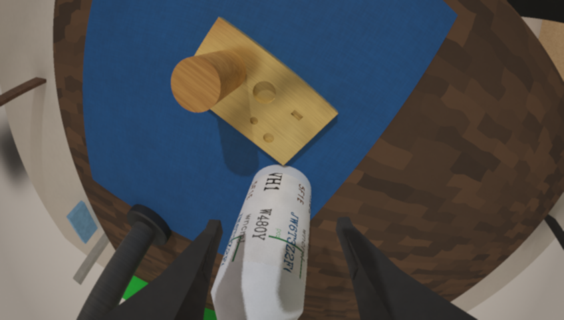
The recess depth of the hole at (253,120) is 0.4 cm.
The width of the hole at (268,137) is 1.0 cm.
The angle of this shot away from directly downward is 33°.
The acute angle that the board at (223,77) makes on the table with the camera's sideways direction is 39°.
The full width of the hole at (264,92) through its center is 2.0 cm.
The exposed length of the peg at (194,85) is 5.5 cm.
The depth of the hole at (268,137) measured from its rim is 0.4 cm.
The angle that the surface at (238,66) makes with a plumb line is 0°.
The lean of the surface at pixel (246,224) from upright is 0°.
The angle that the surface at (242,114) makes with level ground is 0°.
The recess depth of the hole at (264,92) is 0.6 cm.
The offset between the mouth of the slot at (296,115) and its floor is 0.4 cm.
